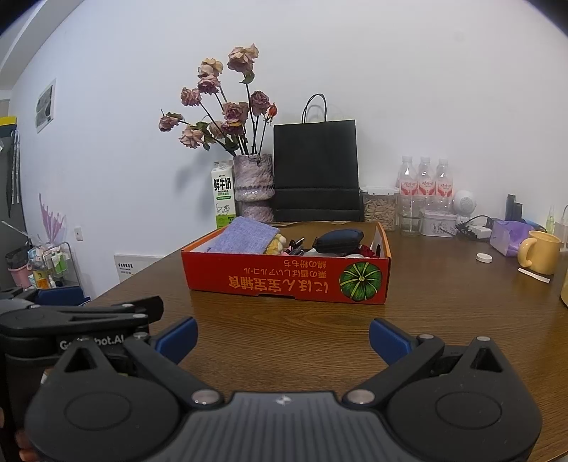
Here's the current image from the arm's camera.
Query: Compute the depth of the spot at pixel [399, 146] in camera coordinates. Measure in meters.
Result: 0.741 meters
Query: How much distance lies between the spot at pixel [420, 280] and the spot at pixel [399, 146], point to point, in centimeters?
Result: 52.5 centimeters
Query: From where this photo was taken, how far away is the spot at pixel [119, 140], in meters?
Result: 1.024 meters
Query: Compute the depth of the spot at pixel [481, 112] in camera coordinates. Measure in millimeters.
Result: 601 millimeters
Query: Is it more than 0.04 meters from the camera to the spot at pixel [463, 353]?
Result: yes
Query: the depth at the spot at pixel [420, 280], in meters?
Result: 0.420 meters
